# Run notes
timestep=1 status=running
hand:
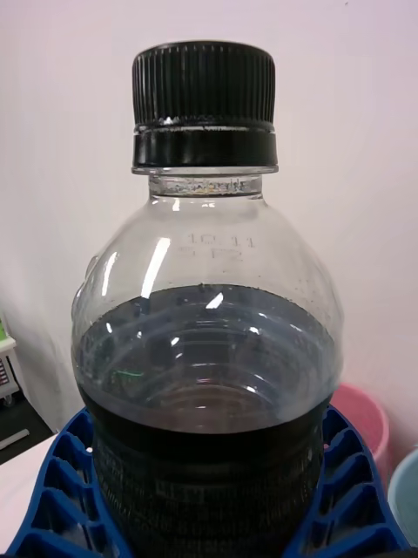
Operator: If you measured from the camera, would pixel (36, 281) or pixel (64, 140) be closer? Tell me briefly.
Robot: That's pixel (64, 140).
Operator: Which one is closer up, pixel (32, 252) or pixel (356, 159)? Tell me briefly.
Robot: Should be pixel (356, 159).
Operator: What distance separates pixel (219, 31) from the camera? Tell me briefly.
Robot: About 15.1 in from the camera.
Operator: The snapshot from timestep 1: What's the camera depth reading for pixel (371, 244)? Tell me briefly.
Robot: Roughly 13.0 in from the viewpoint.
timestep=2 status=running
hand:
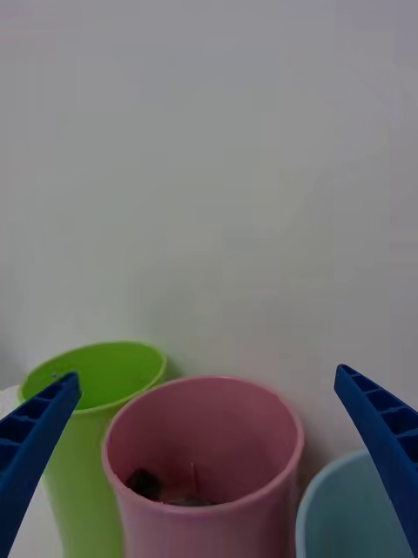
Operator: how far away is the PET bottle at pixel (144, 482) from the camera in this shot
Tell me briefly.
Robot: Around 13.5 in.
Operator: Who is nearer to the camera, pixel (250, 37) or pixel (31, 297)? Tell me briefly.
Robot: Pixel (250, 37) is closest.
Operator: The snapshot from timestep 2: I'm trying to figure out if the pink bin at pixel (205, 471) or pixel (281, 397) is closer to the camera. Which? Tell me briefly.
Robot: The nearer one is pixel (281, 397).
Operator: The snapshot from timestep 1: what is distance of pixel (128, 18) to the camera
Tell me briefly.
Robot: Maybe 19.3 in.
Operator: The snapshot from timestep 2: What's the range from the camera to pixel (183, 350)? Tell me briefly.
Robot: Looks like 17.0 in.
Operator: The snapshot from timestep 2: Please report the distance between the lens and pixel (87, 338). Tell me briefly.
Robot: Maybe 23.1 in.
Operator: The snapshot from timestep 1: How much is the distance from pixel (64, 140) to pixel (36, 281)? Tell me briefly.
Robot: 24.7 in or so.
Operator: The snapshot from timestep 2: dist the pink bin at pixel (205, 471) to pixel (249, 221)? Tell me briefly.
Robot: Roughly 10.9 in.
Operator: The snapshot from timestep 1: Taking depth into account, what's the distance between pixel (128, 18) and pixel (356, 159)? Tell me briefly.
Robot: Just about 16.0 in.
